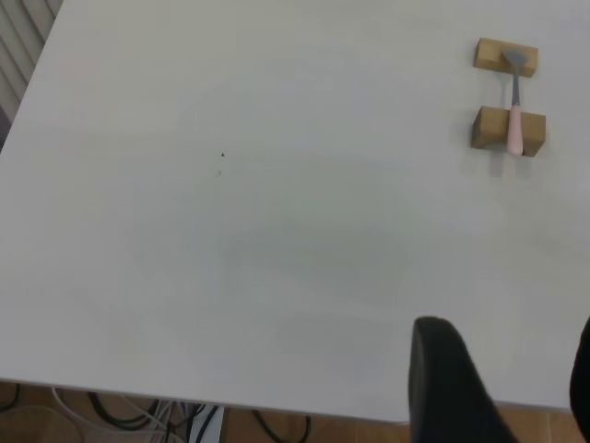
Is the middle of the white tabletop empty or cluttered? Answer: Empty, apart from tiny dark specks
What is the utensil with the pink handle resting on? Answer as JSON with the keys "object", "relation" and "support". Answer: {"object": "utensil with pink handle", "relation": "on", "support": "two wooden blocks"}
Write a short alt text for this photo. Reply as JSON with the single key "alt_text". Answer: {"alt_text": "A white tabletop seen from above, with a small utensil lying across two wooden blocks near the top right and dark gripper fingers at the bottom right."}
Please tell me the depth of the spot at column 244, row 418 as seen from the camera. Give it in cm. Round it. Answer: 118 cm
